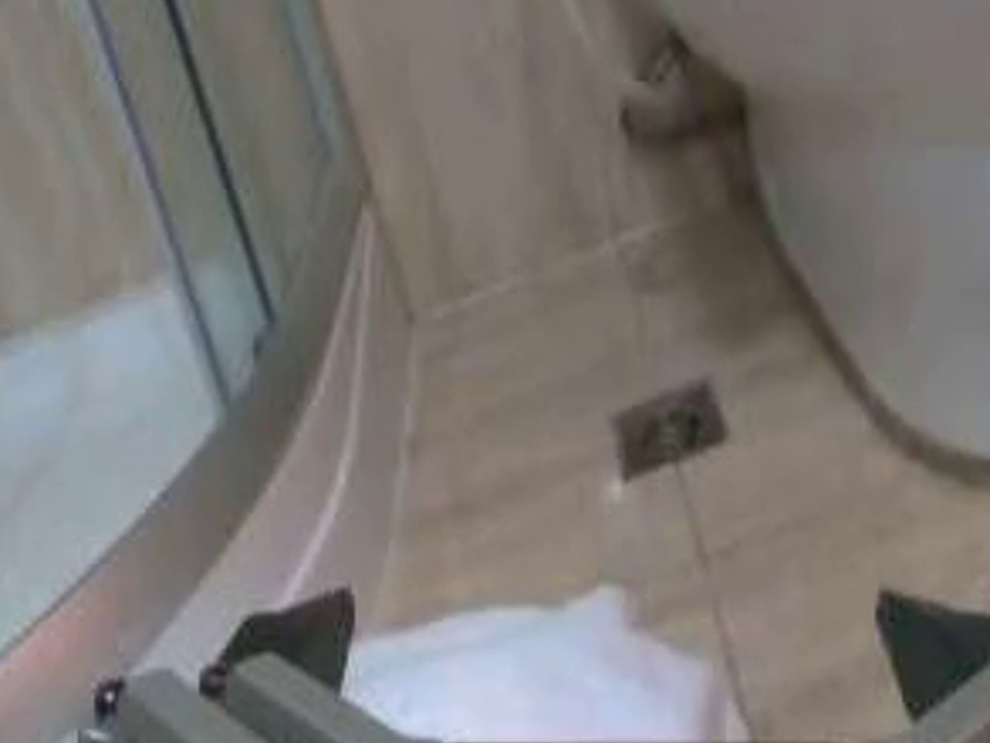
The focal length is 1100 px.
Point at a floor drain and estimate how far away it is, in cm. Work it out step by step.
Position in the image: (660, 427)
Edges: (615, 448), (719, 408)
Apparent span = sqrt((719 - 615)^2 + (448 - 408)^2) = 111 px
Actual span ≈ 10.2 cm
Depth = focal length * actual span / apparent span = 1100 * 10.2 / 111 = 101.1 cm
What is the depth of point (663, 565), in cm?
89.4
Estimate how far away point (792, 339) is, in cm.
108.0
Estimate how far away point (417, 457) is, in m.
1.139
